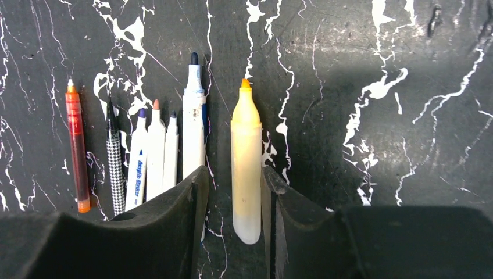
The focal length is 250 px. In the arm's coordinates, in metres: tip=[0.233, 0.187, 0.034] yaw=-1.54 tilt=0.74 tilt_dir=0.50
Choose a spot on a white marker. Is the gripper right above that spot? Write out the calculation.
White marker: at (138, 165)
Going straight down, the gripper lands at: (235, 170)
Offset right in the picture ≈ -0.086 m
Offset up in the picture ≈ -0.009 m
Picture right, in the arm's axes = (cos(yaw), sin(yaw)) = (cos(-1.54), sin(-1.54)) = (0.031, -1.000)
Picture up, in the arm's axes = (-sin(yaw), cos(yaw)) = (1.000, 0.031)
Move = offset right × picture right + offset up × picture up = -0.086 × (0.031, -1.000) + (-0.009) × (1.000, 0.031) = (-0.012, 0.086) m
Target = tip + move = (0.233, 0.187) + (-0.012, 0.086) = (0.221, 0.273) m
Length of the move = √((-0.012)² + 0.086²) = 0.087 m
Lined up (within 0.02 m)? 0.087 ≥ 0.02, so no
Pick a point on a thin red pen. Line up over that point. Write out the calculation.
Thin red pen: at (72, 100)
Going straight down, the gripper lands at: (235, 170)
Offset right in the picture ≈ -0.149 m
Offset up in the picture ≈ 0.040 m
Picture right, in the arm's axes = (cos(yaw), sin(yaw)) = (cos(-1.54), sin(-1.54)) = (0.031, -1.000)
Picture up, in the arm's axes = (-sin(yaw), cos(yaw)) = (1.000, 0.031)
Move = offset right × picture right + offset up × picture up = -0.149 × (0.031, -1.000) + 0.040 × (1.000, 0.031) = (0.035, 0.150) m
Target = tip + move = (0.233, 0.187) + (0.035, 0.150) = (0.268, 0.337) m
Length of the move = √(0.035² + 0.150²) = 0.154 m
Lined up before moving (within 0.02 m)? 0.154 ≥ 0.02, so no
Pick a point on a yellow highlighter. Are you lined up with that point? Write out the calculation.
Yellow highlighter: at (245, 121)
Going straight down, the gripper lands at: (235, 170)
Offset right in the picture ≈ 0.006 m
Offset up in the picture ≈ 0.030 m
Picture right, in the arm's axes = (cos(yaw), sin(yaw)) = (cos(-1.54), sin(-1.54)) = (0.031, -1.000)
Picture up, in the arm's axes = (-sin(yaw), cos(yaw)) = (1.000, 0.031)
Move = offset right × picture right + offset up × picture up = 0.006 × (0.031, -1.000) + 0.030 × (1.000, 0.031) = (0.030, -0.005) m
Target = tip + move = (0.233, 0.187) + (0.030, -0.005) = (0.263, 0.182) m
Length of the move = √(0.030² + (-0.005)²) = 0.030 m
Lined up (within 0.02 m)? 0.030 ≥ 0.02, so no
